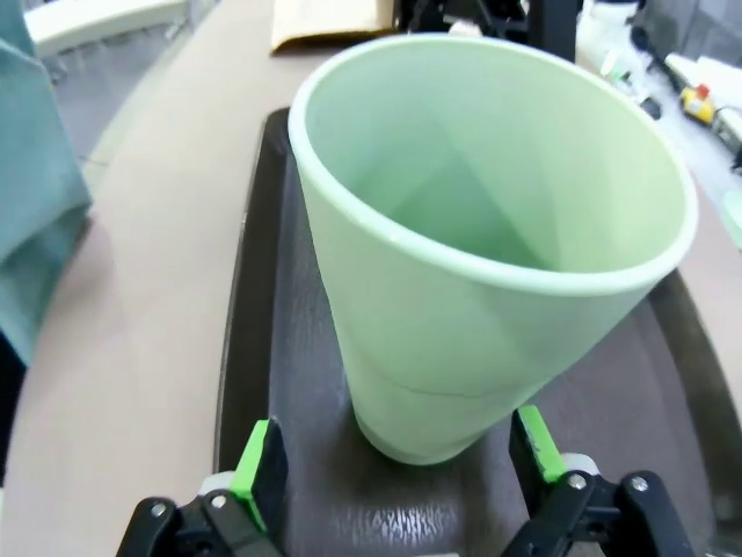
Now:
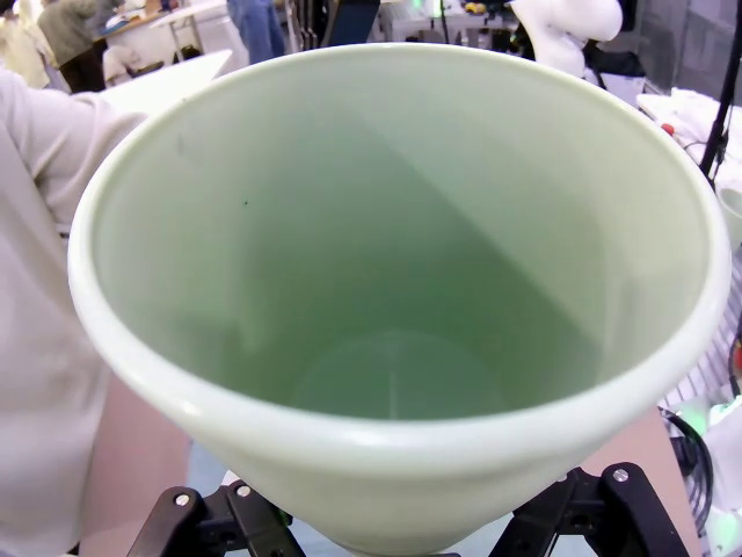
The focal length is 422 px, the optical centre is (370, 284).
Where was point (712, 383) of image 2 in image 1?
out of view
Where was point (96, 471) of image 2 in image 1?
[37, 382]
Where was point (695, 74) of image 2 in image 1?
hidden
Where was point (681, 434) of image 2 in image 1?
out of view
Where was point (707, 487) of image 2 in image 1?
out of view
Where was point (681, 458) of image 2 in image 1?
out of view
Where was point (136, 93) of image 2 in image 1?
out of view
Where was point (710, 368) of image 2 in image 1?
out of view
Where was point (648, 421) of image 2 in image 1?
out of view
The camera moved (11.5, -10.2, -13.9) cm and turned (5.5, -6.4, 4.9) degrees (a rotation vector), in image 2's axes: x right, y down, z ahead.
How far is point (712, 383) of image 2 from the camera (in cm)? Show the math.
Match in image 1: out of view, so can't triangulate
Depth ≈ 48.0 cm
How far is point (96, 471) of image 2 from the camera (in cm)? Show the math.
Match in image 1: (37, 382)
Lens distortion: too large to triangulate
Depth ≈ 35.2 cm
